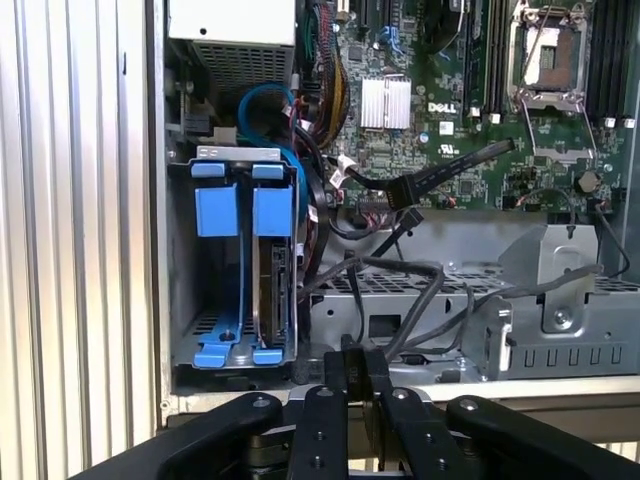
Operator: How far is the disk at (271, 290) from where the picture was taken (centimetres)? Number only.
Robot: 22.6
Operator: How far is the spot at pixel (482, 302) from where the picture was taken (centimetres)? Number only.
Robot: 26.6
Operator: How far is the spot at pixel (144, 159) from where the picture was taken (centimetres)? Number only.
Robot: 35.3
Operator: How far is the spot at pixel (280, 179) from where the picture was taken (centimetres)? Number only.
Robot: 21.2
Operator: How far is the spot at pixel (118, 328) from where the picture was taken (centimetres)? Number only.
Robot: 36.3
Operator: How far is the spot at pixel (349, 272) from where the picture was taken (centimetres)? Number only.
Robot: 28.7
